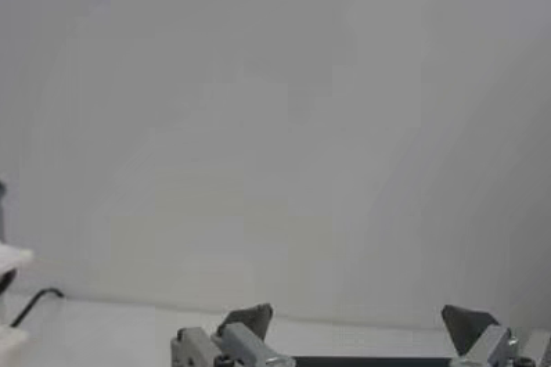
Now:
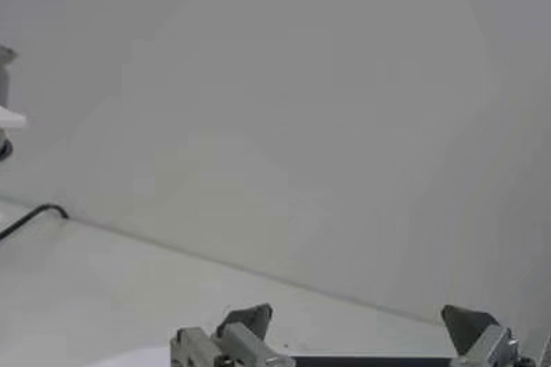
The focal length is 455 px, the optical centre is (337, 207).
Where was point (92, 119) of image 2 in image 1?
[71, 205]
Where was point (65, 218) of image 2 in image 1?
[62, 297]
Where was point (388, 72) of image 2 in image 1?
[330, 120]
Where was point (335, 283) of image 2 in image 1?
[320, 310]
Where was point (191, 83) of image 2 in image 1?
[157, 157]
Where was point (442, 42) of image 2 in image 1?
[372, 86]
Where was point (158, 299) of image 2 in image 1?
[164, 361]
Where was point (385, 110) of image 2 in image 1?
[334, 152]
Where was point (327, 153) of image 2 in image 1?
[290, 198]
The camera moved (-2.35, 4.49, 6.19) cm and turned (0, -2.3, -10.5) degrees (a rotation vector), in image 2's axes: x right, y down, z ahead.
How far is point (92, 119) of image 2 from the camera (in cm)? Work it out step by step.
Same point in image 1: (71, 205)
Lens distortion: small
Without the rotation = (71, 205) rotated by (0, 2.3, 10.5) degrees = (100, 159)
Parallax in y = 159 - 119 = 40 px
Pixels from centre = 159 - 207 = -48 px
Depth = (focal length * move down - pixels from centre * move ahead) / parallax = (455 * 4.49 - (-48) * 6.19) / 40 = (2042.95 - (-297.12)) / 40 = 2340.07 / 40 = 58.5 cm
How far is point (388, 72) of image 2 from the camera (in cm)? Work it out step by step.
Same point in image 1: (330, 120)
Lens distortion: small
Without the rotation = (330, 120) rotated by (0, 2.3, 10.5) degrees = (364, 122)
Parallax in y = 122 - 72 = 50 px
Pixels from centre = 122 - 207 = -85 px
Depth = (focal length * move down - pixels from centre * move ahead) / parallax = (455 * 4.49 - (-85) * 6.19) / 50 = (2042.95 - (-526.15)) / 50 = 2569.1 / 50 = 51.4 cm
